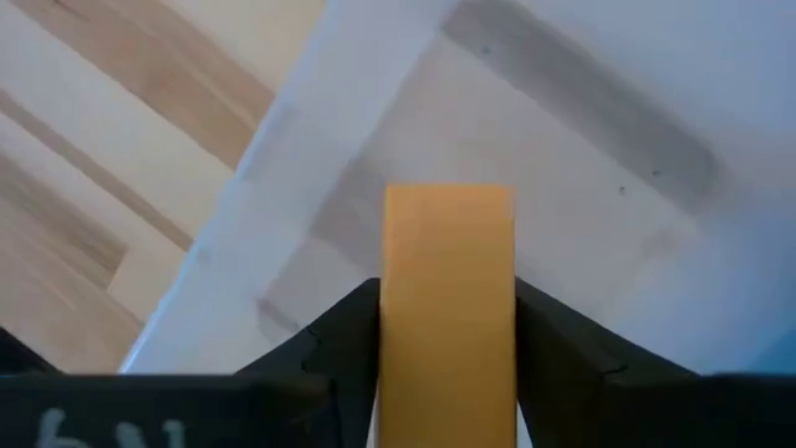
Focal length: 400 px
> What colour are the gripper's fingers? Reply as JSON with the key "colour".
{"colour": "black"}
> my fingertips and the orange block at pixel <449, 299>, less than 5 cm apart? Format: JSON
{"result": true}
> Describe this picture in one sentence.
A black gripper holds an orange rectangular block above a pale, translucent-looking container on a wooden surface.
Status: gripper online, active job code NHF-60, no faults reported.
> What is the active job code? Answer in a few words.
NHF-60
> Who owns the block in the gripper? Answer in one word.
Unknown
